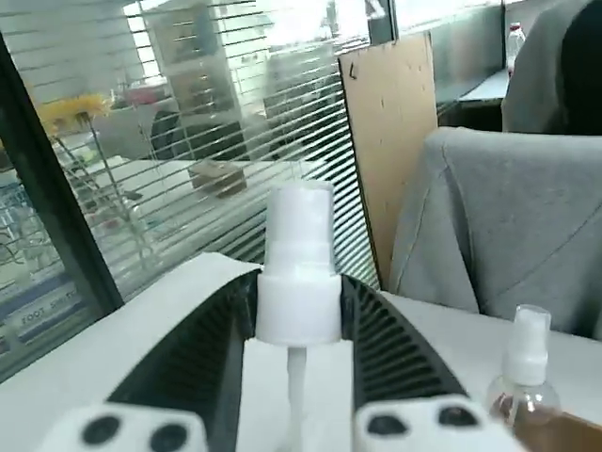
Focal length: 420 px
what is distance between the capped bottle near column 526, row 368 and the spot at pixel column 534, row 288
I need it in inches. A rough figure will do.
8 inches
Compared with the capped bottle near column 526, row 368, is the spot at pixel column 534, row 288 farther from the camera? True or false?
true
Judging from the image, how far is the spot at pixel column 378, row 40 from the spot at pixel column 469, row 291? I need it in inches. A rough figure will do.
34 inches
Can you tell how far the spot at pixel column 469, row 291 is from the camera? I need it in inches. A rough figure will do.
18 inches
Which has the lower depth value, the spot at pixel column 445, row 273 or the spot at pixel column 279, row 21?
the spot at pixel column 445, row 273
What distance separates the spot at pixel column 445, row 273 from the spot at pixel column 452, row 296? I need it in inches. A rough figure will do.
1 inch
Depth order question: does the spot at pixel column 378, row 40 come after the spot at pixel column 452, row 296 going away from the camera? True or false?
true
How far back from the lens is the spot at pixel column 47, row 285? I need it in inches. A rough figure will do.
24 inches
